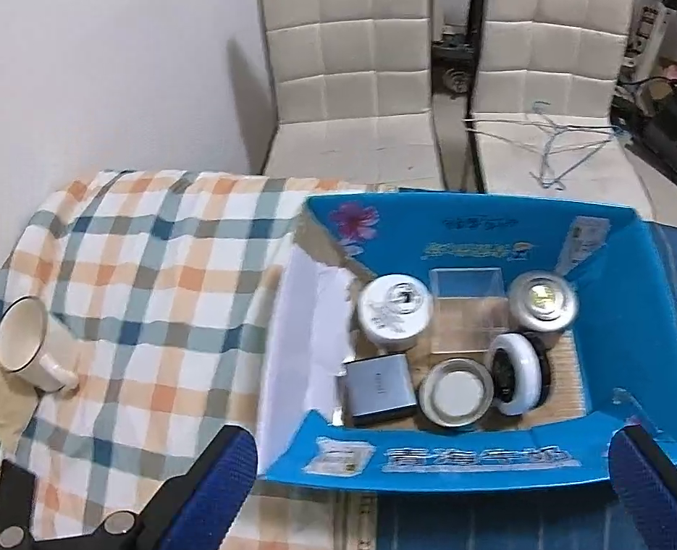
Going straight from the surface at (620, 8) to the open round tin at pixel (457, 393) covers 100.9 cm.
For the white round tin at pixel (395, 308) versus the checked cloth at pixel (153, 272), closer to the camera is the white round tin.
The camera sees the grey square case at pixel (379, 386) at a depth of 38.1 cm.
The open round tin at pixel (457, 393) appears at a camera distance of 37.3 cm.
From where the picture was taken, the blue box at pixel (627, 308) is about 34.7 cm away.
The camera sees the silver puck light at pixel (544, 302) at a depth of 37.5 cm.
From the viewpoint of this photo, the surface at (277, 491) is 37.2 cm away.
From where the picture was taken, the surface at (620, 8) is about 76.3 cm away.
